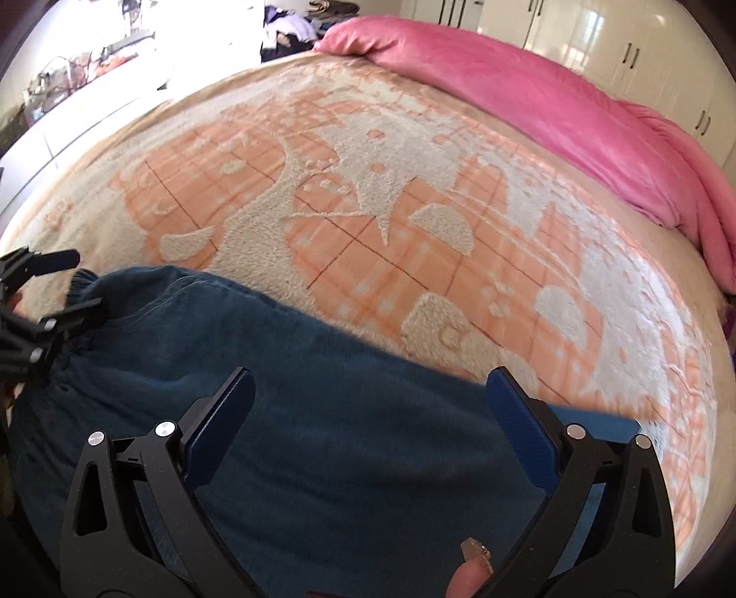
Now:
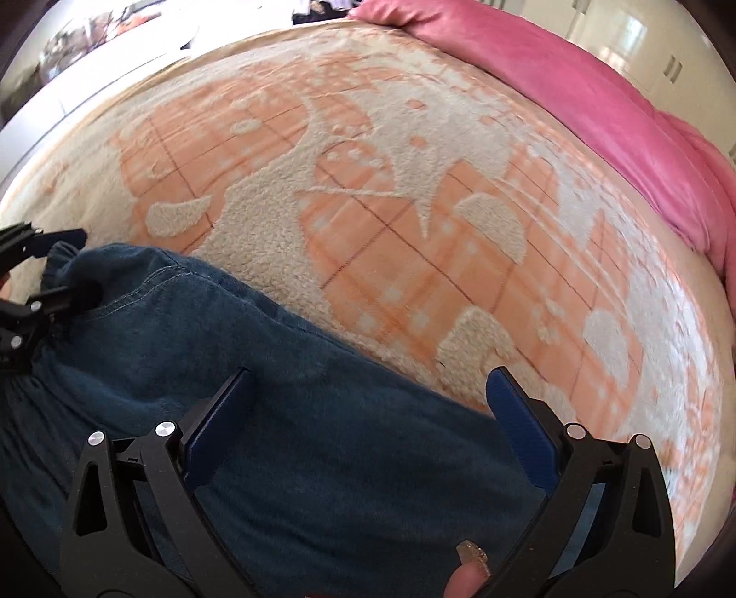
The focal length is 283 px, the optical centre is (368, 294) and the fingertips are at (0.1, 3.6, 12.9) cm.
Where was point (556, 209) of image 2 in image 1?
[504, 208]
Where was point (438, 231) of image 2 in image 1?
[396, 238]
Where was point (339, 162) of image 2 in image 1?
[313, 192]
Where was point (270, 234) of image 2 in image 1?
[264, 252]
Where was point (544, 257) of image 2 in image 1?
[492, 248]
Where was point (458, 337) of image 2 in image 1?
[417, 316]
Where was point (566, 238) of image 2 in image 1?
[513, 230]
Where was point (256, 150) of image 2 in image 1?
[245, 187]
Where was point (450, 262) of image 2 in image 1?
[407, 261]
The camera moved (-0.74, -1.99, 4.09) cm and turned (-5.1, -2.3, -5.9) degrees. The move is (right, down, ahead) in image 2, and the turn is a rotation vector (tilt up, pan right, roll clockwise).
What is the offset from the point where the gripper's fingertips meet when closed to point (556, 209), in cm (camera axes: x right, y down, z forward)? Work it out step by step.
Match in image 1: (504, 208)
Lens distortion: too large to triangulate
Estimated depth: about 20.1 cm
Right of the camera: about 16.6 cm
Down from the camera: about -7.4 cm
From the fingertips = (right, down, depth) - fingertips = (16.6, -7.4, 20.1) - (0.1, 3.6, 12.9) = (16.5, -11.0, 7.2) cm
Would closing now pinch that exact spot? no
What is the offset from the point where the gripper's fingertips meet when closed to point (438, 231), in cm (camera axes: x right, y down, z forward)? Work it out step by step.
Match in image 1: (396, 238)
Lens distortion: small
Without the rotation = (396, 238) rotated by (5.1, 2.3, 5.9) degrees = (415, 215)
Parallax in x = 415 - 438 = -23 px
Pixels from centre = 415 - 368 = 47 px
Depth = (focal length * move right - pixels from centre * move ahead) / parallax = (283 * (-0.74) - 47 * 4.09) / (-23) = (-209.42 - 192.23) / (-23) = -401.65 / (-23) = 17.5 cm
Right of the camera: about 4.5 cm
Down from the camera: about -4.0 cm
From the fingertips = (right, down, depth) - fingertips = (4.5, -4.0, 17.5) - (0.1, 3.6, 12.9) = (4.4, -7.6, 4.6) cm
Would closing now pinch that exact spot? no
